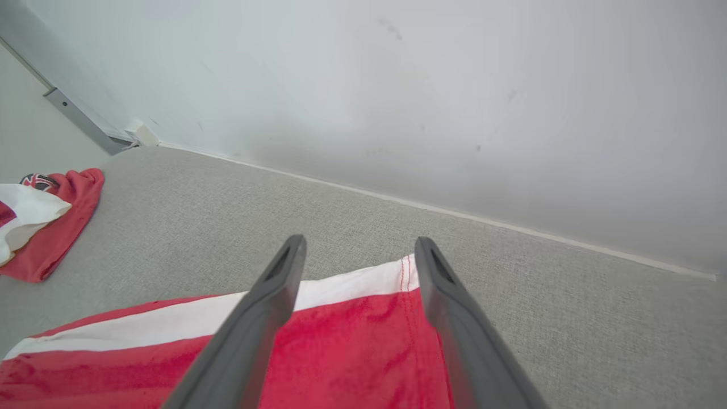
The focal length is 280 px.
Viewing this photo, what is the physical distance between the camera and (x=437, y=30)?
31.6 cm

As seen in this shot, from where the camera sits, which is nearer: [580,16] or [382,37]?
[580,16]

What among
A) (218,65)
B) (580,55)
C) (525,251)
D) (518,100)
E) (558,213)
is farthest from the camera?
(218,65)

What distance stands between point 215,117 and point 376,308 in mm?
686

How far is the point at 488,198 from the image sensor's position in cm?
49.5

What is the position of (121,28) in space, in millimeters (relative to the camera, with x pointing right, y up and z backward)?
(-530, 393, -593)

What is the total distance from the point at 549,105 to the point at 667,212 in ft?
0.745

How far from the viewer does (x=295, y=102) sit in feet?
1.752

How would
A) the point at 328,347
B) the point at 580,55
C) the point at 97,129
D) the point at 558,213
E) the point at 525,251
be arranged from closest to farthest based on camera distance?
the point at 328,347 → the point at 525,251 → the point at 580,55 → the point at 558,213 → the point at 97,129

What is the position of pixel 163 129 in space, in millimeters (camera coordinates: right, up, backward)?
(-592, 227, -831)

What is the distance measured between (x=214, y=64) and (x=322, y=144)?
265 millimetres

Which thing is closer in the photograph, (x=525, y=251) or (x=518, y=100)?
(x=525, y=251)

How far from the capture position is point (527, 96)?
0.326m

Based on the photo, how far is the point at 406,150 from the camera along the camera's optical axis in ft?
1.626

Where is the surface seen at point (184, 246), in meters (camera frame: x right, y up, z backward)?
(-0.184, -0.044, -0.290)

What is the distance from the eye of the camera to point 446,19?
303 mm

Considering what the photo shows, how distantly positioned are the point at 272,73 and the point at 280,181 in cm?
26.7

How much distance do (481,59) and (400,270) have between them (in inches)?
10.30

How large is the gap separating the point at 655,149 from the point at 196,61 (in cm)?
76.6

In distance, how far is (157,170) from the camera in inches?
15.85

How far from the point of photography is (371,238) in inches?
10.48

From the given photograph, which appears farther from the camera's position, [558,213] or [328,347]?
[558,213]

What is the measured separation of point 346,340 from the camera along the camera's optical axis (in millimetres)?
206
